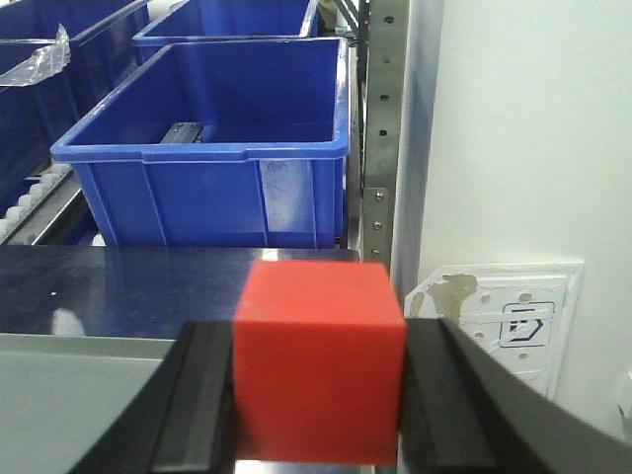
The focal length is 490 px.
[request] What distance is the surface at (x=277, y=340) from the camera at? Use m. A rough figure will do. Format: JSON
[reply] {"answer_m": 0.09}
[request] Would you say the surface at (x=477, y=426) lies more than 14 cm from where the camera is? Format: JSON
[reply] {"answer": false}
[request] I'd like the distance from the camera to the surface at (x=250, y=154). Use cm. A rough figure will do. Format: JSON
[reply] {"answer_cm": 55}
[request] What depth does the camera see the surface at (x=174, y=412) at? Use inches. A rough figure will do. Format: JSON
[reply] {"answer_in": 3}
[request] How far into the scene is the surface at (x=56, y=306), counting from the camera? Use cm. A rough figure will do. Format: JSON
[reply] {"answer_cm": 53}
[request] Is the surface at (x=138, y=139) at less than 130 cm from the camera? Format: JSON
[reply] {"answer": true}
